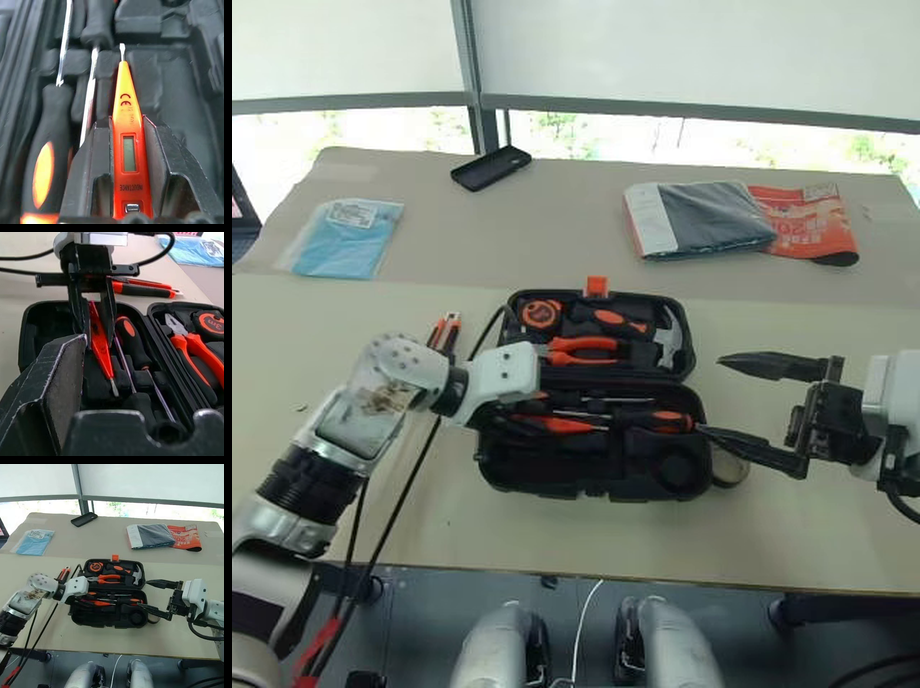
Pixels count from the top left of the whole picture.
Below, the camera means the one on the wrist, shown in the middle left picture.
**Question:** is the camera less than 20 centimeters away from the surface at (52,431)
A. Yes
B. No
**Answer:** A

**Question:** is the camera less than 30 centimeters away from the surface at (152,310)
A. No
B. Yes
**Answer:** A

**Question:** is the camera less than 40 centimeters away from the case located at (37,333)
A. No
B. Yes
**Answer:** B

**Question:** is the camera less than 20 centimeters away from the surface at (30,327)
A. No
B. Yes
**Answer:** A

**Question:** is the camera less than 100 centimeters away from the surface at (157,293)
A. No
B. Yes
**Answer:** B

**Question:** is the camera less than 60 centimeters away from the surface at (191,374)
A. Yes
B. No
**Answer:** A

